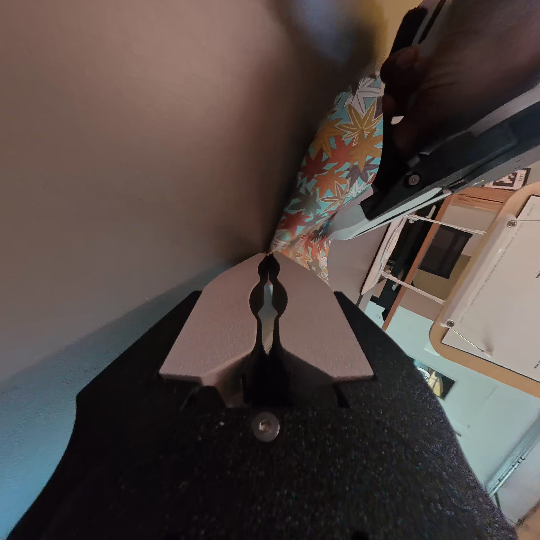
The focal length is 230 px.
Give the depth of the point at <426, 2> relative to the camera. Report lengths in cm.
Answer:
13 cm.
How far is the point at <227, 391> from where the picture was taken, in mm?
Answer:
72 mm.
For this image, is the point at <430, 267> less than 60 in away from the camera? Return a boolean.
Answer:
False
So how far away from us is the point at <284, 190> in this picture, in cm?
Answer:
14 cm.
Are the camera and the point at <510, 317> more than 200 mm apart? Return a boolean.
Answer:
True
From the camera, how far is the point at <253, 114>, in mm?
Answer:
99 mm.
